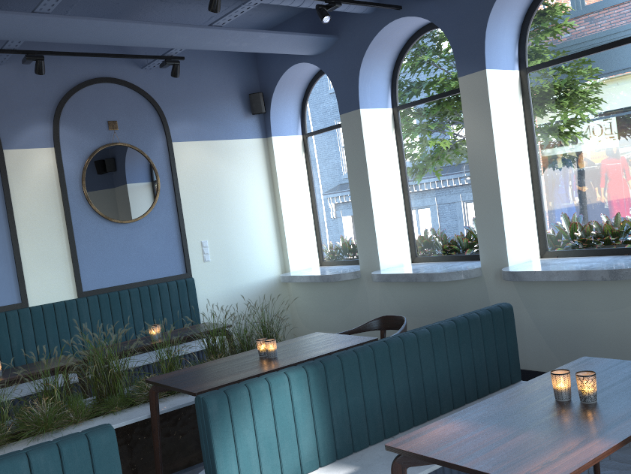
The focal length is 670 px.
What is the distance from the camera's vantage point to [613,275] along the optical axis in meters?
4.70

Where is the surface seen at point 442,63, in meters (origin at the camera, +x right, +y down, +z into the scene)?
(1.25, -1.71, 6.64)

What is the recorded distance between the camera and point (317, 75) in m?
8.11

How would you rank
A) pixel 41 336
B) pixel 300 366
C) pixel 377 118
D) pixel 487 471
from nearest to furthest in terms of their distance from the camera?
pixel 487 471
pixel 300 366
pixel 41 336
pixel 377 118

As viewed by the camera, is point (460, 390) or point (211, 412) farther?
point (460, 390)

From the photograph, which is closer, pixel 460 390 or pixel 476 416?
pixel 476 416

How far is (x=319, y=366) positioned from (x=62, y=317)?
4182 mm

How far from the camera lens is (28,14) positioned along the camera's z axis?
5101 mm

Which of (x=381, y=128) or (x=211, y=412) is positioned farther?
(x=381, y=128)

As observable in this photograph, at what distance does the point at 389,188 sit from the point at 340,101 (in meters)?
1.06

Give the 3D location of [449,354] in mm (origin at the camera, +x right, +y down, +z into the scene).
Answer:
(761, 667, 3779)

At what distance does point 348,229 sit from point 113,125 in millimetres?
2931

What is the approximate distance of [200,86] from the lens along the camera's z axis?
305 inches

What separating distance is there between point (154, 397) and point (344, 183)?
14.2 ft

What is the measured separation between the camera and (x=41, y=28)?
5282 mm

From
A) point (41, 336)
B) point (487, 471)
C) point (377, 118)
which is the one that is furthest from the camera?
point (377, 118)

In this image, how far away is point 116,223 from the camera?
7.02 m

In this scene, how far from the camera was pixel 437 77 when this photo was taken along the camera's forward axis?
671cm

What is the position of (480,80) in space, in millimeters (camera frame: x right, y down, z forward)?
(1404, -1332, 5720)

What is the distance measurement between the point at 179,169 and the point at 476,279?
3527 mm

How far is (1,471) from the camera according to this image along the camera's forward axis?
7.57 ft

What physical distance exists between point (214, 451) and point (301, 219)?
569 cm

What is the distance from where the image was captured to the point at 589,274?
483 centimetres
